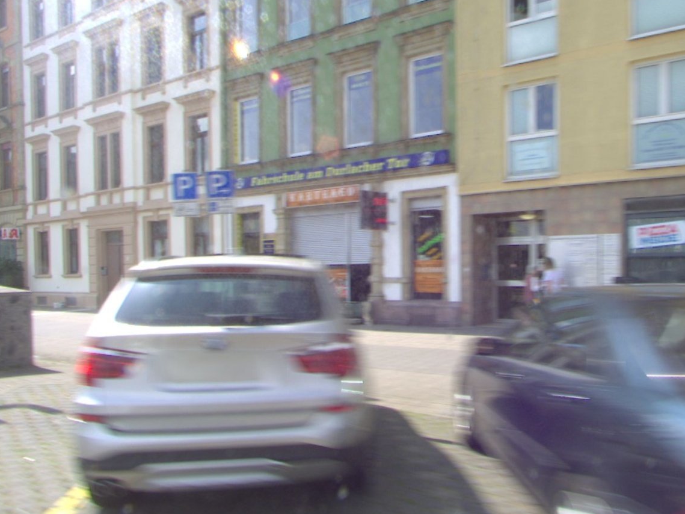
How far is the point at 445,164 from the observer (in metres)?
15.1

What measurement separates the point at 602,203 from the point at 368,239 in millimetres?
6971

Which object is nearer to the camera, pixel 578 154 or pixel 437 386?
pixel 437 386

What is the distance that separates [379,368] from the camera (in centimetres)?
988

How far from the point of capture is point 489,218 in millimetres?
15551

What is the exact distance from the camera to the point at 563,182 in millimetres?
13108

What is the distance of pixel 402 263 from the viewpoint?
16301 mm

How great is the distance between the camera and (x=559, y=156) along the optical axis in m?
13.2

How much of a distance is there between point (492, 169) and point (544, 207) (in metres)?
1.67

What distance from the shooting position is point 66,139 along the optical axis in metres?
28.3

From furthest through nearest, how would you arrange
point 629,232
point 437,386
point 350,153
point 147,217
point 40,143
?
point 40,143 > point 147,217 > point 350,153 > point 629,232 > point 437,386

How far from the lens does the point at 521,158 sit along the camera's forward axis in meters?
14.0

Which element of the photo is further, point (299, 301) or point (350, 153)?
point (350, 153)

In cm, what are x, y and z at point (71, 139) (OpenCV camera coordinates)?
(-1159, -485, 2795)

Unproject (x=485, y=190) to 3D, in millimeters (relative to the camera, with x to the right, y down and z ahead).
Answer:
(3564, -1598, 14443)

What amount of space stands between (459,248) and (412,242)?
171 cm

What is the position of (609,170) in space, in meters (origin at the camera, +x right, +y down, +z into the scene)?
(5.89, -1.86, 12.40)

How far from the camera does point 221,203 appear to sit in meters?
9.88

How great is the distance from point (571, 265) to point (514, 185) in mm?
2319

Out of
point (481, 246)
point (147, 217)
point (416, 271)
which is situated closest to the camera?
point (481, 246)

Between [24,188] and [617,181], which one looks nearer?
[617,181]

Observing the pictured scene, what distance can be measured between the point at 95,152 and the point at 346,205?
13.5 meters

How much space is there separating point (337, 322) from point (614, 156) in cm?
1080
